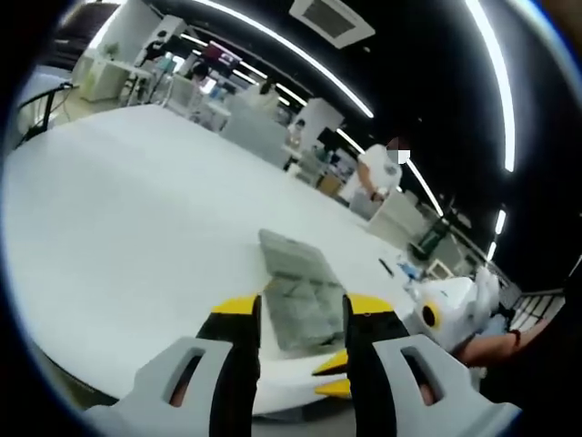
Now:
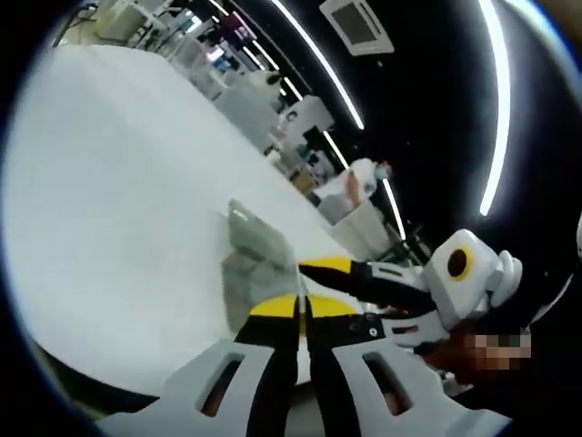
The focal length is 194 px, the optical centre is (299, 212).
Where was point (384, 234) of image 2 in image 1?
[420, 216]
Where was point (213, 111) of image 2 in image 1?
[221, 143]
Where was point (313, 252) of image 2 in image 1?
[354, 257]
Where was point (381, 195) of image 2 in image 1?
[410, 176]
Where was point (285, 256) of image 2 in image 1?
[324, 269]
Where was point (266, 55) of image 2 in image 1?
[258, 71]
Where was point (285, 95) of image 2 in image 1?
[288, 104]
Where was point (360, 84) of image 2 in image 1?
[356, 74]
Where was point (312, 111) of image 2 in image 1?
[319, 113]
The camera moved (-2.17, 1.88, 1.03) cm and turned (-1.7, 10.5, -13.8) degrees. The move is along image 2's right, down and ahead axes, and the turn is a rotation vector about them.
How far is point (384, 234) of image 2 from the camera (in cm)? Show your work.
In image 1: (420, 216)
Lens distortion: too large to triangulate
Estimated depth ~ 157.8 cm
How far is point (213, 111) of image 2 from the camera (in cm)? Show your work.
In image 1: (221, 143)
Lens distortion: too large to triangulate
Estimated depth ~ 84.1 cm
